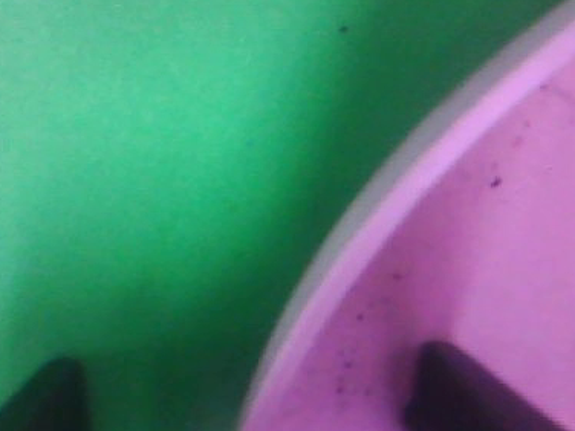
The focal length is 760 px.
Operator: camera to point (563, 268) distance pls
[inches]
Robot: 4.4in
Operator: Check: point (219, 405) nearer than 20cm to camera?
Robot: Yes
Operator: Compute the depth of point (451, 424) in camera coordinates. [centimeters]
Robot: 10.3cm
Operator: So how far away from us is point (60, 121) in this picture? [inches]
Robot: 4.0in
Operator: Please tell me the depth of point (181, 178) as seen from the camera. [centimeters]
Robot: 10.6cm
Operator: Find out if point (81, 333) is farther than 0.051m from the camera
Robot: Yes
